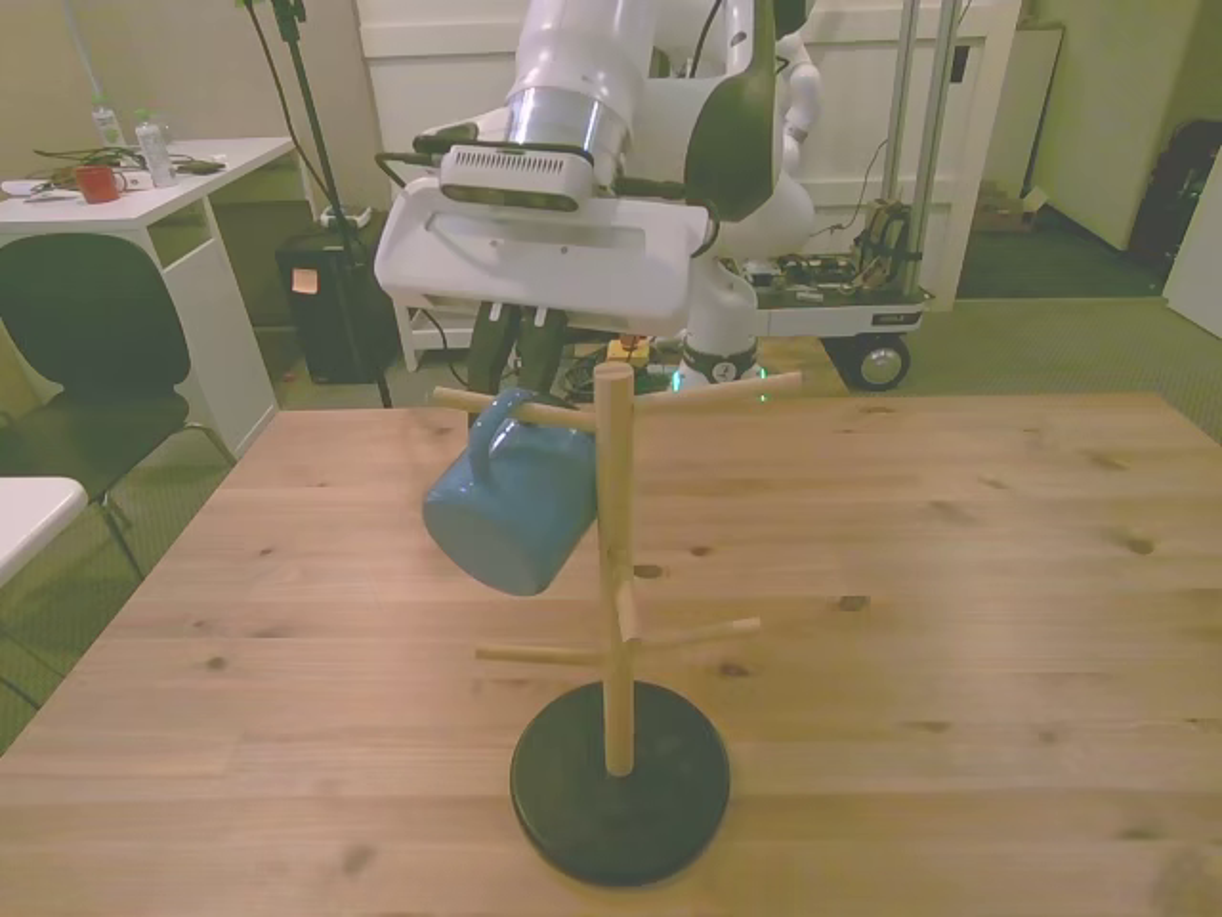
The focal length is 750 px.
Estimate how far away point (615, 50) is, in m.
0.462
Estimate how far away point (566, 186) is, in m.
0.455
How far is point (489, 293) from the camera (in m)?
0.461
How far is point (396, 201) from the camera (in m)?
0.475
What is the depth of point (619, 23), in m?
0.463
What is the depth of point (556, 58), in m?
0.458
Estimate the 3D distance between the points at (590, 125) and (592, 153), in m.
0.017
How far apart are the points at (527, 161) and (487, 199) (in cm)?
3.7
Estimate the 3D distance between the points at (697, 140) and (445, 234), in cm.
18.8
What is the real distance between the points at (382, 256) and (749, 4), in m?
0.370
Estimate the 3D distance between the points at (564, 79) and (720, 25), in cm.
24.7
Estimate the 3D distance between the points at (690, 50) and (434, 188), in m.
0.331
